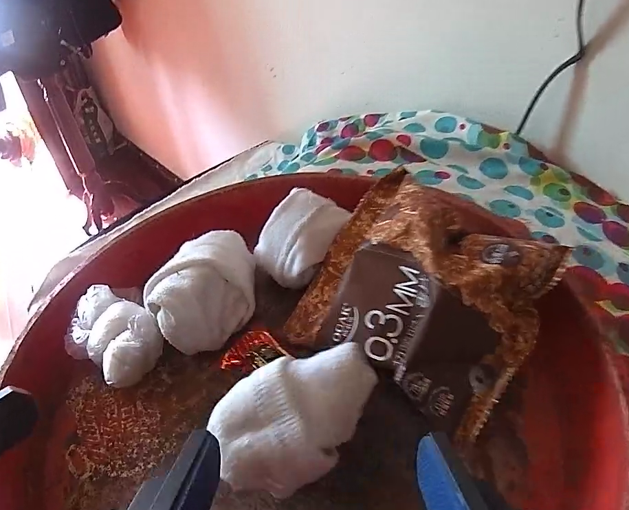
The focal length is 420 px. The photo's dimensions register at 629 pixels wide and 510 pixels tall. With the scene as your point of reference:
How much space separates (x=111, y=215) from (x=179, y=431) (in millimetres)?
1360

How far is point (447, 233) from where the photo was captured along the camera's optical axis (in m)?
0.193

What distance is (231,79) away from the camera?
0.797 metres

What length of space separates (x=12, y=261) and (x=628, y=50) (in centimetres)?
207.7

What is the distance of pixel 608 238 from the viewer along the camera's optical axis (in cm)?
26.5

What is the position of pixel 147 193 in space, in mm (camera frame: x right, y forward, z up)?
(-636, 1535, 253)

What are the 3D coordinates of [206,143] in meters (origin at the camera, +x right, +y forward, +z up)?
(-0.285, 1.087, 0.308)

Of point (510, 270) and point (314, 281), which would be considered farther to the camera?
point (314, 281)

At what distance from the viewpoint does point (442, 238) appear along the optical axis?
0.610 feet

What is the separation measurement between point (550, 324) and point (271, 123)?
65.8 cm

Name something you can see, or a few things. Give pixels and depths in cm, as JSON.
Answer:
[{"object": "big red tray", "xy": [622, 416], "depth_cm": 13.1}, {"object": "spotty cloth", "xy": [539, 189], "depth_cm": 31.7}, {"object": "rolled white sock", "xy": [289, 426], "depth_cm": 15.1}, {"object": "brown snack bag", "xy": [429, 305], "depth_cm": 17.1}]

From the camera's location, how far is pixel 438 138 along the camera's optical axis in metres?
0.388

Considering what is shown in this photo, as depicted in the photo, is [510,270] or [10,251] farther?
[10,251]

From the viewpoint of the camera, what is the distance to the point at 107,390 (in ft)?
0.713

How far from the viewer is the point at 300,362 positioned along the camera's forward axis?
17.3 cm

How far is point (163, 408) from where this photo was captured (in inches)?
8.09
